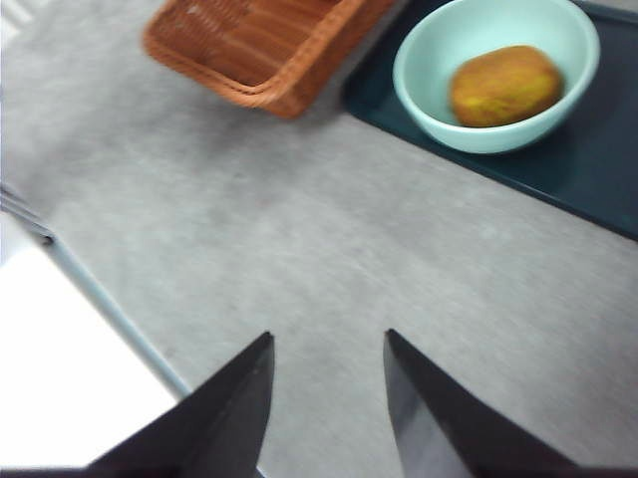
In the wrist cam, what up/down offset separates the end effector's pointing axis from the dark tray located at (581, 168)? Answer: up: 0.007 metres
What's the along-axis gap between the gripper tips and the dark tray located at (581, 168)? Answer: 0.188 metres
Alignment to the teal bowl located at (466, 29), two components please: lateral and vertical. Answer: right: 0.102 metres, up: 0.095 metres
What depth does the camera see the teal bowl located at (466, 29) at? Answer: 0.333 metres
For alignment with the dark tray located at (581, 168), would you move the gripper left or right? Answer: right
